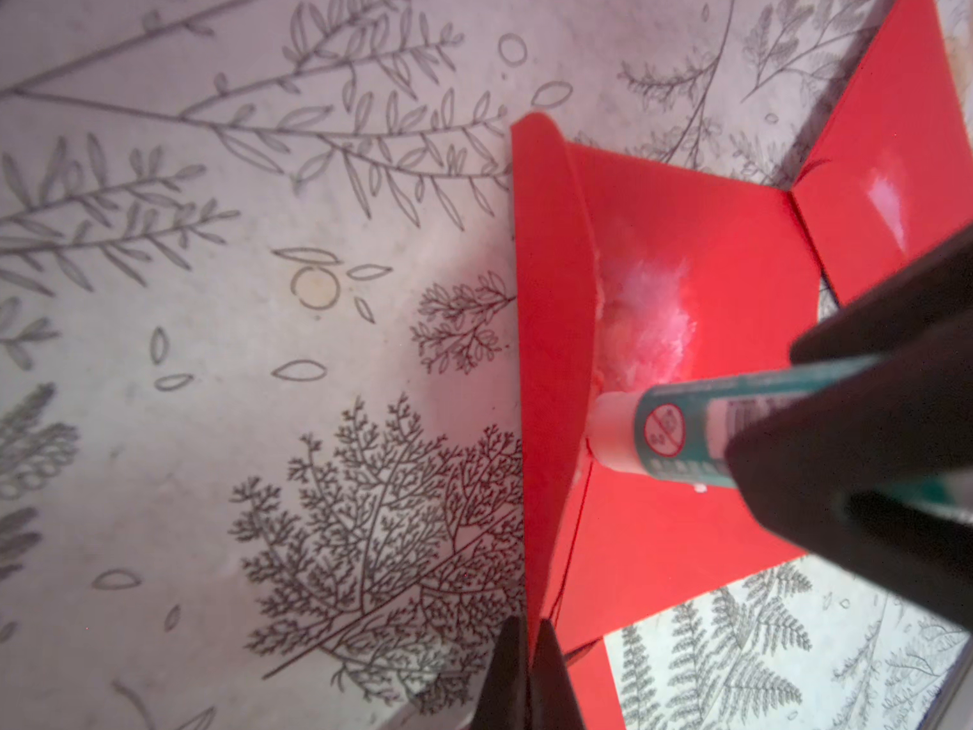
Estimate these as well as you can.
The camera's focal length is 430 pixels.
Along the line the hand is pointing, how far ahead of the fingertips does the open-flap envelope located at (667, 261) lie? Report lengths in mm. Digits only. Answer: 48
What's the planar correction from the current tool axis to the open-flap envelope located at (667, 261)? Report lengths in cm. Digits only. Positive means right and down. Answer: [+3.2, -6.6]
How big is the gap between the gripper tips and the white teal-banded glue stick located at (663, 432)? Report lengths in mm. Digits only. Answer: 52
